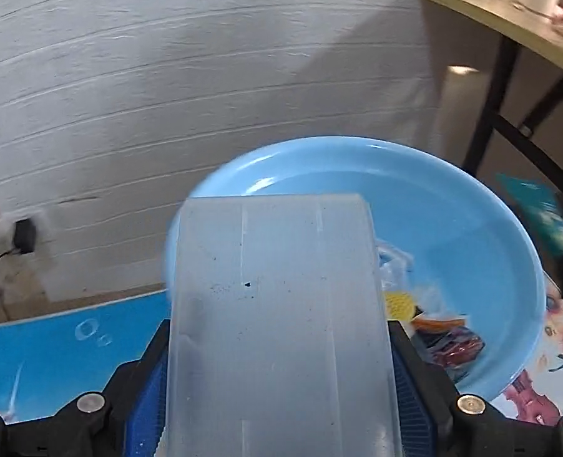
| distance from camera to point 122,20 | 19.7in. |
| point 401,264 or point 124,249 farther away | Point 124,249. |
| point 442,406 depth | 2.9in. |
